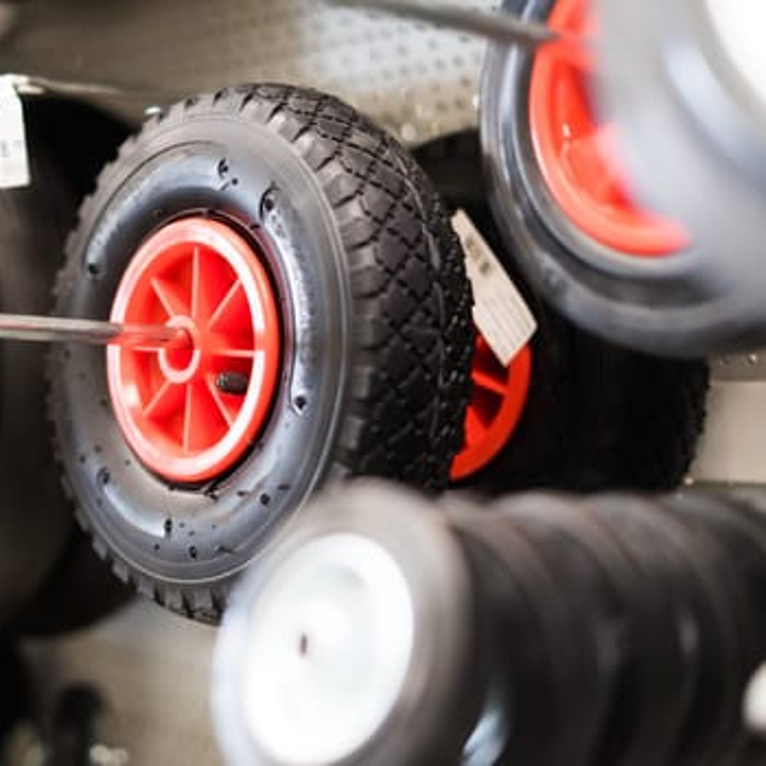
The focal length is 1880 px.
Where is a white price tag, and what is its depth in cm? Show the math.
Position in the image: (493, 294)
Edges: (460, 211), (517, 353)
Span in the image = √((517 - 460)² + (353 - 211)²) = 153 px
True span ≈ 7.4 cm
Distance from the camera = focal length · true span / span in the image = 1880 · 7.4 / 153 = 90.9 cm
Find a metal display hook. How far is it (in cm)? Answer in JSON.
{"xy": [18, 325], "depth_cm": 83.3}
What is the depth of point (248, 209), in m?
0.835
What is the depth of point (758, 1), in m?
0.624
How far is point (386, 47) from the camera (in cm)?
102.9
